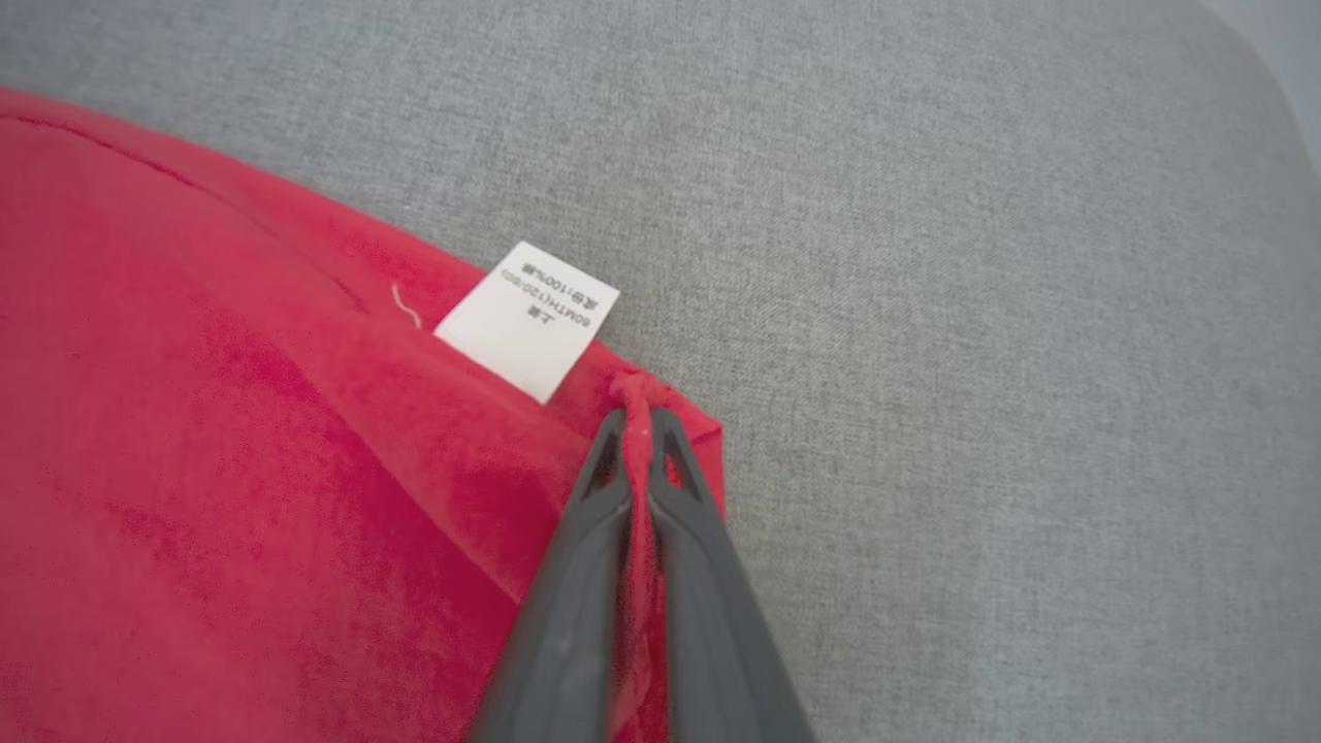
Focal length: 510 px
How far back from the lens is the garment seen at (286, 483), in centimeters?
~9.5 cm
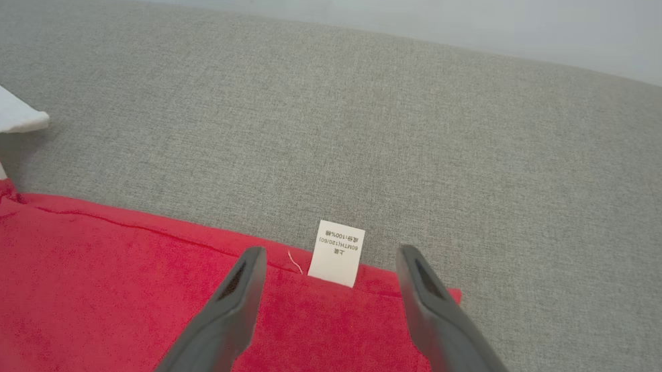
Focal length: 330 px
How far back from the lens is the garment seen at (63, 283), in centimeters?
~16.7 cm
